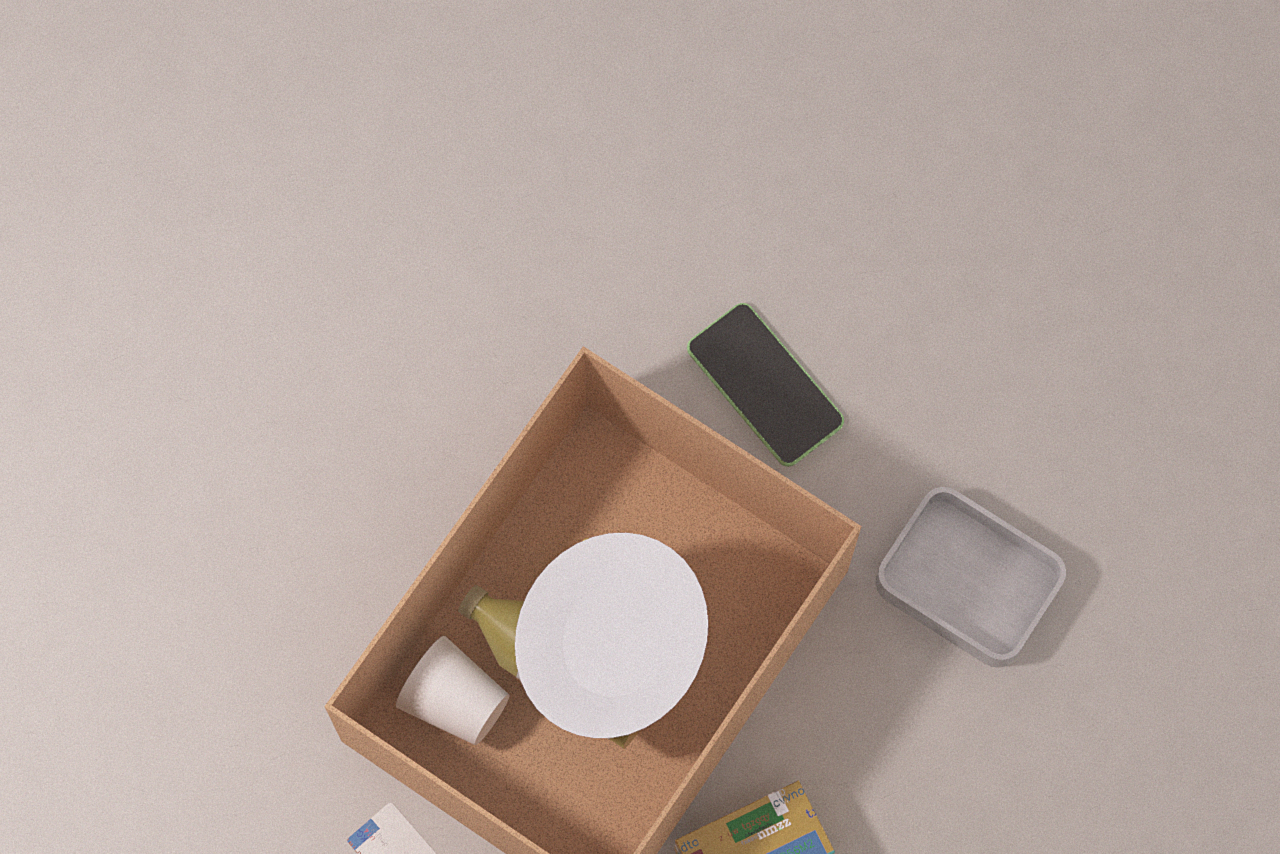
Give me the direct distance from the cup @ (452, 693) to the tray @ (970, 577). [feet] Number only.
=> 1.7
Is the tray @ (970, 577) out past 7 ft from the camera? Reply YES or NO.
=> YES
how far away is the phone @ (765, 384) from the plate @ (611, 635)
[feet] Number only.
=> 1.1
